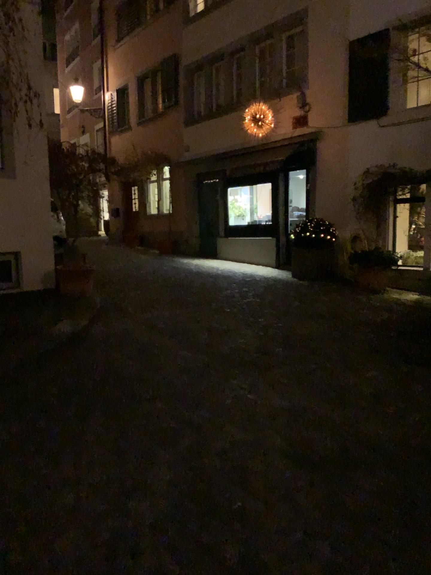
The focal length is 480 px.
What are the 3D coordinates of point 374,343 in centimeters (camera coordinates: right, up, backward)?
(161, -63, -480)

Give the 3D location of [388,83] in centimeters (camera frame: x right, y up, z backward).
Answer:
(164, 187, -452)

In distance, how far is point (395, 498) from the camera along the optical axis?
2260 millimetres

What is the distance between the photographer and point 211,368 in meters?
4.12

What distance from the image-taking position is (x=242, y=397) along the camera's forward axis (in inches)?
137

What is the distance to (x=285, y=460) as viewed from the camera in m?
2.59

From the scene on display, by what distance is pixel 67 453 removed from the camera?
8.71ft

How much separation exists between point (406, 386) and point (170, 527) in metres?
2.38

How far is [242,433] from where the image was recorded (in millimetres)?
2910

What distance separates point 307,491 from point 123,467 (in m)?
0.96

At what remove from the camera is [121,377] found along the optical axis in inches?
153

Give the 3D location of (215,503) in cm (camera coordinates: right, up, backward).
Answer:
(0, -103, -221)

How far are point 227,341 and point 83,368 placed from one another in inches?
59.7

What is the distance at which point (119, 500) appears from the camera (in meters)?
2.22

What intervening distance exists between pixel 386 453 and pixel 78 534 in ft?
5.55

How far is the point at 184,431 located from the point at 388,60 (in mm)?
3679

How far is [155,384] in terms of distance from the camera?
12.3 ft
